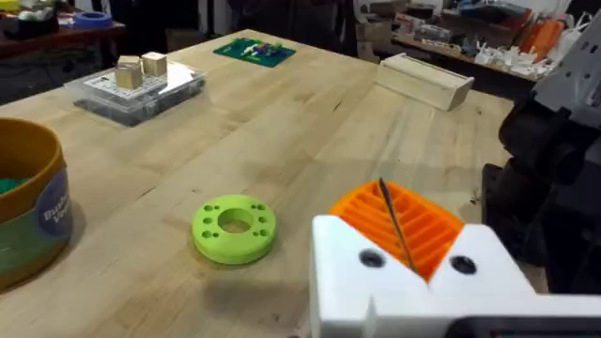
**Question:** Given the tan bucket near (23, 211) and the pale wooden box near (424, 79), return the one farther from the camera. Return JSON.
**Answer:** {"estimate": "pale wooden box"}

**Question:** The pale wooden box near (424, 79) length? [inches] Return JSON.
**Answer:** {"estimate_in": 7.9}

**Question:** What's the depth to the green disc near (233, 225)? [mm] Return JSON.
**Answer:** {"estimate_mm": 375}

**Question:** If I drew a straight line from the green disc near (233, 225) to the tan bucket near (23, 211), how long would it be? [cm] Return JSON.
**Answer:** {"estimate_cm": 18.2}

